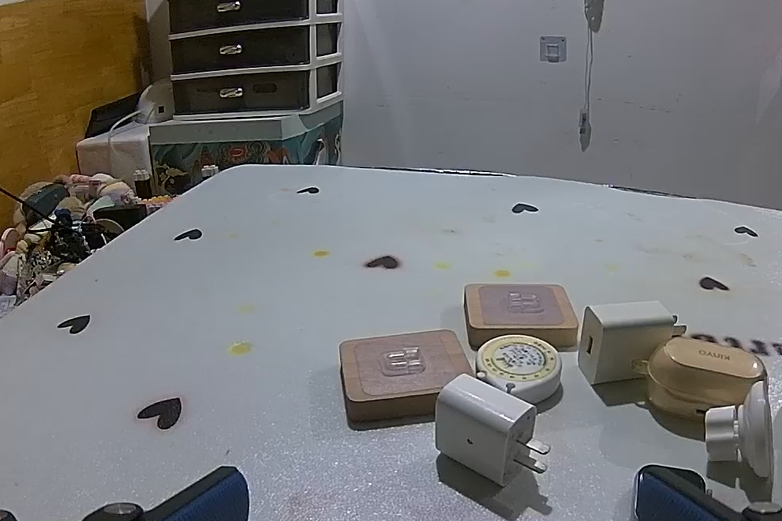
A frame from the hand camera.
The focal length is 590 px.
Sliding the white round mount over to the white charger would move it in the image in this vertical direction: up.
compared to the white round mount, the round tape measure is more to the left in this shot.
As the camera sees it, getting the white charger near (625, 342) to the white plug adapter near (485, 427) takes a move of 88mm to the left, 38mm down and 69mm back.
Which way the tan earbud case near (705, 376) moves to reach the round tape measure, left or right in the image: left.
